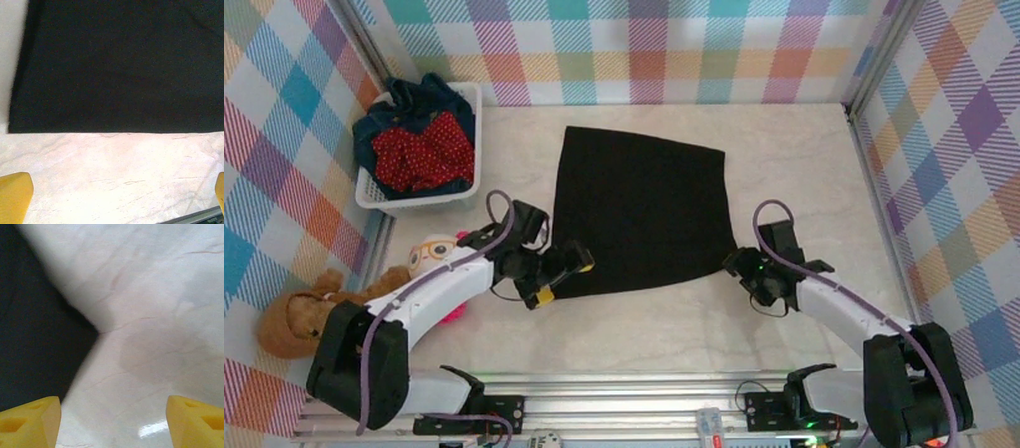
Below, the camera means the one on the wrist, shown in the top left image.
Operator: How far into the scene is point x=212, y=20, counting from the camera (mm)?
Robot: Approximately 160 millimeters.
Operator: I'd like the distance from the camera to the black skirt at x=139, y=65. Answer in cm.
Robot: The black skirt at x=139, y=65 sits about 14.4 centimeters away.
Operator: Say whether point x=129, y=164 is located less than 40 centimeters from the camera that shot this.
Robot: Yep.
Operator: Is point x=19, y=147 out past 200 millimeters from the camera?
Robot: Nope.
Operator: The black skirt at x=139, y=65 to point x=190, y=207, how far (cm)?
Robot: About 31.8 centimeters, straight-line.
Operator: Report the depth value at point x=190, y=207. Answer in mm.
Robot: 336 millimeters or so.
